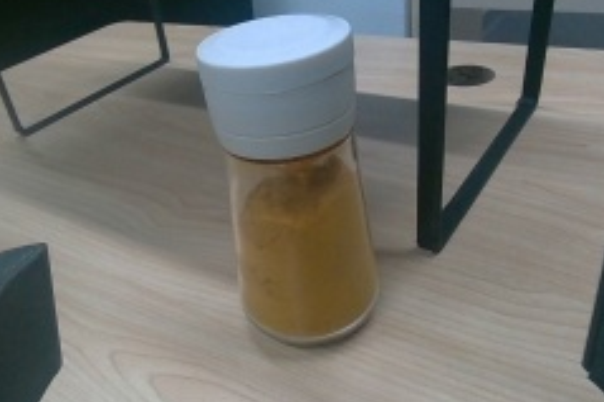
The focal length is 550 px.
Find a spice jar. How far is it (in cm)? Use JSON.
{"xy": [279, 59], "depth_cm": 19.9}
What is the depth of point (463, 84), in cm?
51.6
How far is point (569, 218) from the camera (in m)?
0.34
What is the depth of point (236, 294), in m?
0.32
